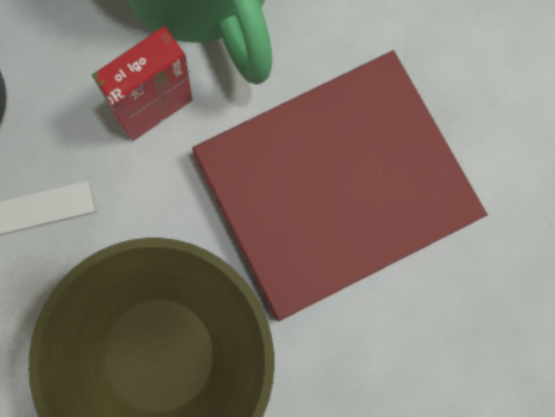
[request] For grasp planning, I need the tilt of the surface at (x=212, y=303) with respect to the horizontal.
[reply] 54 degrees.
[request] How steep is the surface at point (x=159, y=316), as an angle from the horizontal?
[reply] 0 degrees.
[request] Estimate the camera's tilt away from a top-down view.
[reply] 9 degrees.
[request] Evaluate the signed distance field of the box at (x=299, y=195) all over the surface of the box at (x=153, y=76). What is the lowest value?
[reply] 2.3cm.
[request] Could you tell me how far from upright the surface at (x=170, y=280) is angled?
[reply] 36 degrees.
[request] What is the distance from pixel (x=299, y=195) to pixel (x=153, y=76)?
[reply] 8.6cm.
